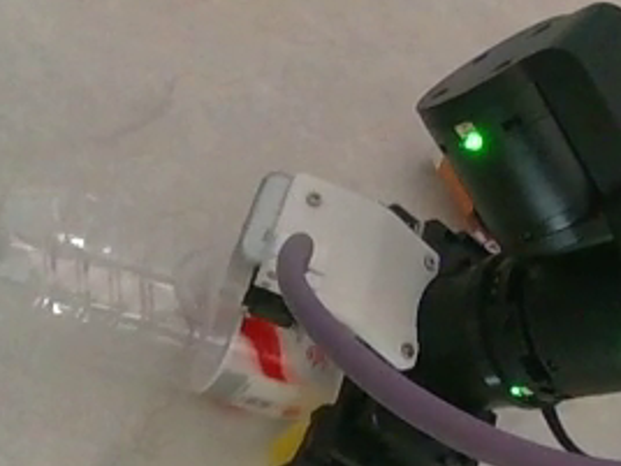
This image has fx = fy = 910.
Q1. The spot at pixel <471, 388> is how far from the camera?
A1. 33.5cm

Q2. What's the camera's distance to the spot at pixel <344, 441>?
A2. 34.5cm

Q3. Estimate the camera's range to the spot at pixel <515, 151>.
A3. 27.2cm

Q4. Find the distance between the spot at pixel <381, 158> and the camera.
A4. 53.2cm

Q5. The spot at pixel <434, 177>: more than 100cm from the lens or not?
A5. no

